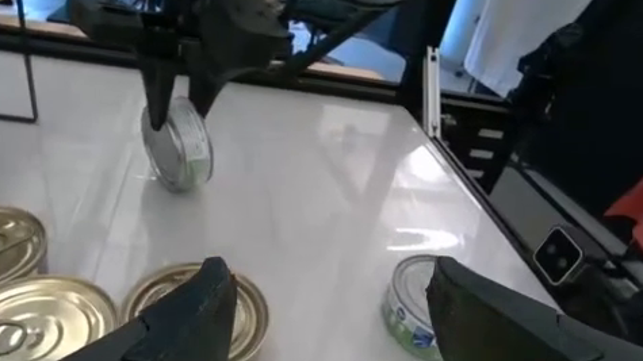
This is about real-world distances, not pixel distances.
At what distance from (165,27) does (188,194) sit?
0.166m

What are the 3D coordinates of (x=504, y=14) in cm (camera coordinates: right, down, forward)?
(122.1, -111.6, 309.8)

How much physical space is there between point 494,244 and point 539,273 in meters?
0.054

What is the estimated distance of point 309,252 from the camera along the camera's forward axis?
393mm

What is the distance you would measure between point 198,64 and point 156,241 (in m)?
0.149

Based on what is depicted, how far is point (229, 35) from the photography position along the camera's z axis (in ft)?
0.969

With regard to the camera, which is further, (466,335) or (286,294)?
(286,294)

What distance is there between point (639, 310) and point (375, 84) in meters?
0.539

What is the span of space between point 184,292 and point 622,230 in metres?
2.573

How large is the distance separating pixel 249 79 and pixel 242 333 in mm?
537

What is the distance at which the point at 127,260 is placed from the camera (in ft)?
1.093

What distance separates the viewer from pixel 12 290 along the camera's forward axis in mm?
232

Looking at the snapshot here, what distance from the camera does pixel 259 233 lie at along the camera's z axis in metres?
0.399

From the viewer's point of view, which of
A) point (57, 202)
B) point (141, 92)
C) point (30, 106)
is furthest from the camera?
point (141, 92)

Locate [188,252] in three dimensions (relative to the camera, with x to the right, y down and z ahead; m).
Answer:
(-0.111, 0.060, 0.357)

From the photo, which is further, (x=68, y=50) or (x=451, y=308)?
(x=68, y=50)

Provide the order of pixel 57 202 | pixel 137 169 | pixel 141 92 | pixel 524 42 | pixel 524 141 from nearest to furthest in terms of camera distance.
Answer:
pixel 57 202 → pixel 137 169 → pixel 141 92 → pixel 524 141 → pixel 524 42

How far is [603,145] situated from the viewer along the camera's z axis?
2368mm

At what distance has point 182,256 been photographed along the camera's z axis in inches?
13.85

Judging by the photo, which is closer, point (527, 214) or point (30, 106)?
point (30, 106)

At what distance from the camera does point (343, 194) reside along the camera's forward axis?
49.2 cm

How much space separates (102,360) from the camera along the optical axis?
56mm

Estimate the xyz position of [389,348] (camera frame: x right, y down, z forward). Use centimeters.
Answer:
(4.9, 12.4, 32.0)
